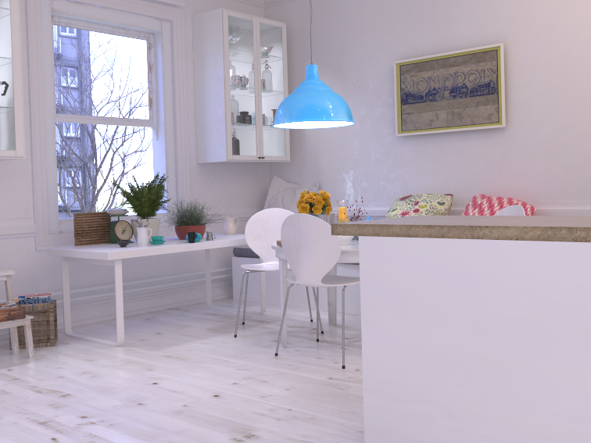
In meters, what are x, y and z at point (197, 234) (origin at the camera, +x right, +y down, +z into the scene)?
(-0.71, 0.09, 5.00)

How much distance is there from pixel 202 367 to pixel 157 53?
3.16 metres

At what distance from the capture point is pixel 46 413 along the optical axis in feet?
10.4

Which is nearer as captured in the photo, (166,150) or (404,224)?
(404,224)

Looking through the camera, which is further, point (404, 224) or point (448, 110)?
point (448, 110)

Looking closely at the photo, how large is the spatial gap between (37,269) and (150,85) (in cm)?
188

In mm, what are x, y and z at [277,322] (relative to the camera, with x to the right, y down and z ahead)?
(-130, 743, 5140)

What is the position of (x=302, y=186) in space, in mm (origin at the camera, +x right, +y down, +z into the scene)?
(71, -337, 6620)

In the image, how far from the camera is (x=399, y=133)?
5.79m

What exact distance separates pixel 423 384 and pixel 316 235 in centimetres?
150

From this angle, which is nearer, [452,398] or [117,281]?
[452,398]

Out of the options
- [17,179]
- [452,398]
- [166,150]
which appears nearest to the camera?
[452,398]

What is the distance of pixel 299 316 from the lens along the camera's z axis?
5.36 meters

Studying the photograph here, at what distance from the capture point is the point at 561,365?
2120 mm

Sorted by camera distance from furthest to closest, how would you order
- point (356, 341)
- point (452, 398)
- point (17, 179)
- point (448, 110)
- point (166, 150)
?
point (166, 150) > point (448, 110) > point (17, 179) > point (356, 341) > point (452, 398)

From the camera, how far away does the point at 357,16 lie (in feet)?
20.0

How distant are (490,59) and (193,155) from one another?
265cm

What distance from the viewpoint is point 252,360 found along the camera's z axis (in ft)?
13.2

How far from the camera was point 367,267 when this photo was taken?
102 inches

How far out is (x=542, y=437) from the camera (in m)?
2.17

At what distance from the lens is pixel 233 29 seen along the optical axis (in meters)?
5.97

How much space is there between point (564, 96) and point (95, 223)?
3.51m

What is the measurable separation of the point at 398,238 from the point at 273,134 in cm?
401
